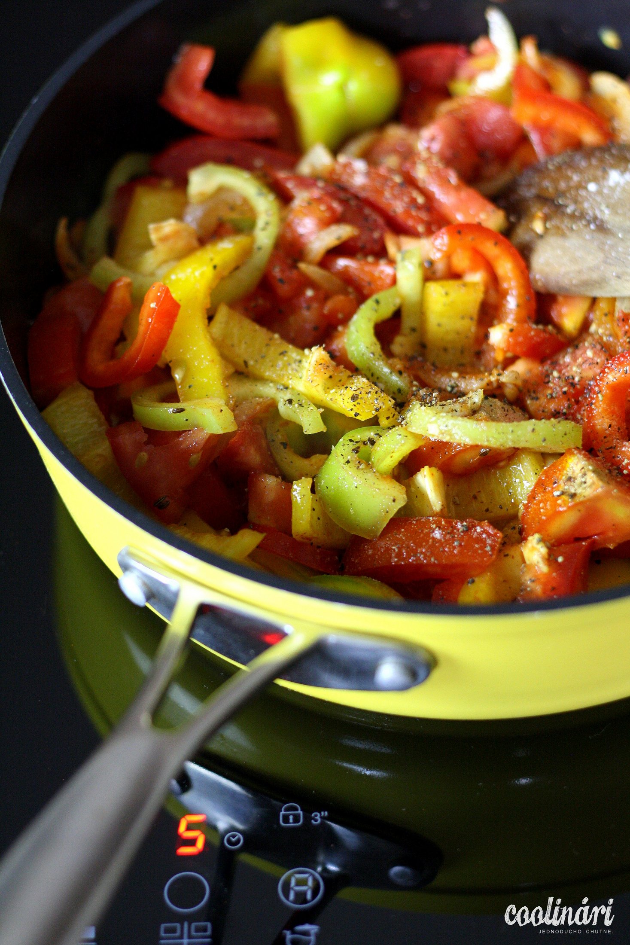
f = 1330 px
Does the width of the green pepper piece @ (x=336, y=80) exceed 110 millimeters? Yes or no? no
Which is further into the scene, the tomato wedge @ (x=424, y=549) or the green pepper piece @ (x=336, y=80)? The green pepper piece is further.
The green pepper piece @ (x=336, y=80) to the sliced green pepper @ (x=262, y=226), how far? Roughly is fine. They're about 105 millimeters apart.
